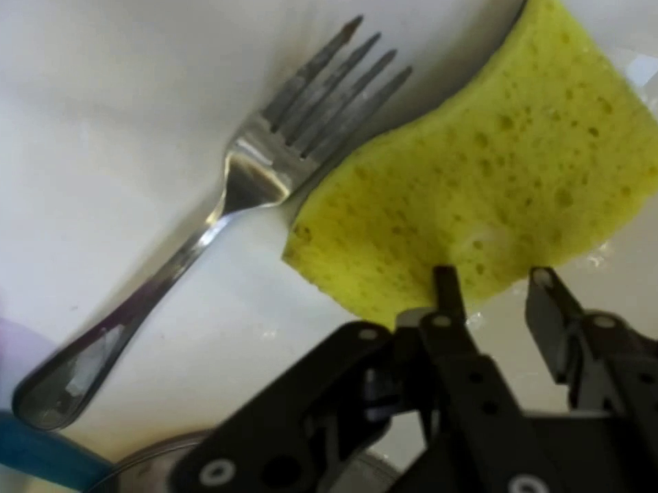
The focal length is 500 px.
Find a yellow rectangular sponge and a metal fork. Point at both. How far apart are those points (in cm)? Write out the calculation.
Yellow rectangular sponge: at (504, 157), depth ~ 15.6 cm
Metal fork: at (253, 179), depth ~ 17.0 cm
Gap in the image plane ~ 8.2 cm
Depth gap = 17.0 - 15.6 = 1.4 cm
Straight-line distance = sqrt(gap in the image plane**2 + depth gap**2) = sqrt(8.2**2 + 1.4**2) = 8.3 cm
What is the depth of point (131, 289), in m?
0.19
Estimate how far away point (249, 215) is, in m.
0.18
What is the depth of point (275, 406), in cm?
9.5
